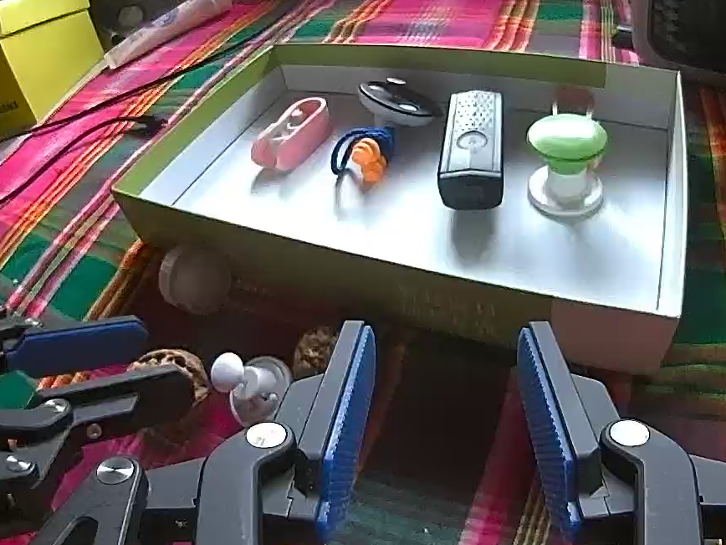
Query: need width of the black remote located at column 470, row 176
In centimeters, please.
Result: About 2.6 cm.
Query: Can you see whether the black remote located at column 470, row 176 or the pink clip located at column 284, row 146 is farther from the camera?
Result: The pink clip.
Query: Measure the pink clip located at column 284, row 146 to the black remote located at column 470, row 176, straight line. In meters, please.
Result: About 0.102 m.
